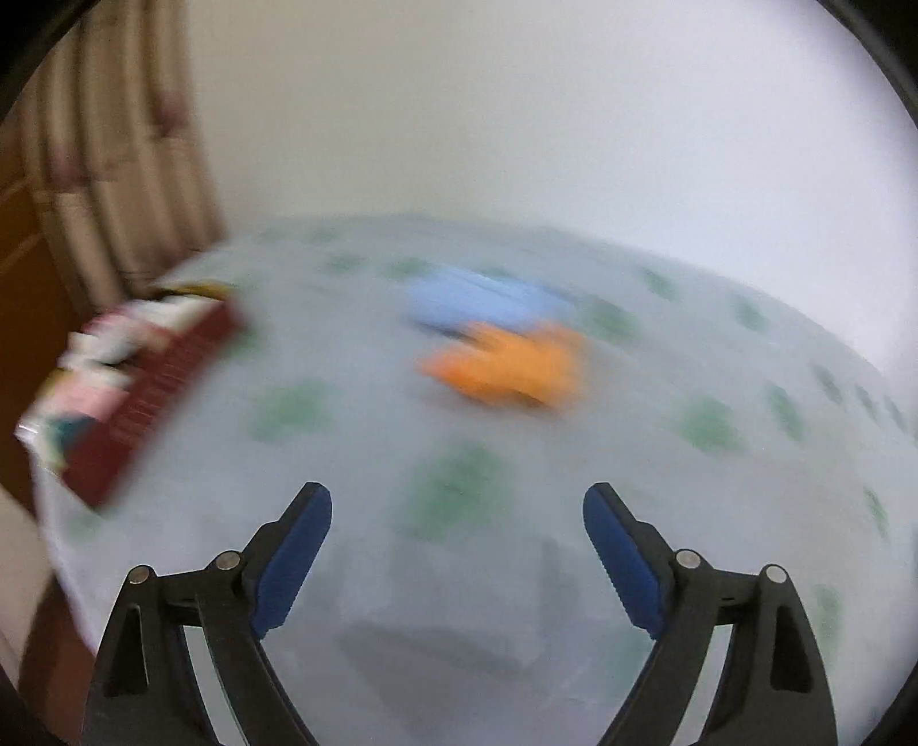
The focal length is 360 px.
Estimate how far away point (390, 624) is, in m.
0.13
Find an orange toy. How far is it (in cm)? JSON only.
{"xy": [502, 366], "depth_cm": 20.4}
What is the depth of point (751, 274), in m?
0.34
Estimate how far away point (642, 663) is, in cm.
10.1
